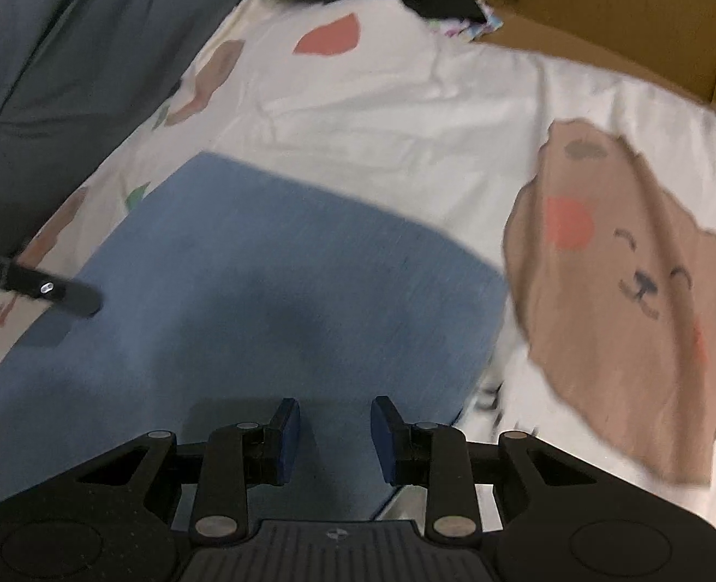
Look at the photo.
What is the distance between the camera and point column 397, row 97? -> 332 mm.
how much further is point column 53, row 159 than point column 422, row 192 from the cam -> 199 mm.
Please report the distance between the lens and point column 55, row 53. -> 378 mm.
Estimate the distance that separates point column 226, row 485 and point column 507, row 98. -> 332 mm.
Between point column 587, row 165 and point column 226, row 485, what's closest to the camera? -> Point column 226, row 485.
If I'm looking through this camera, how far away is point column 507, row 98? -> 291 mm.
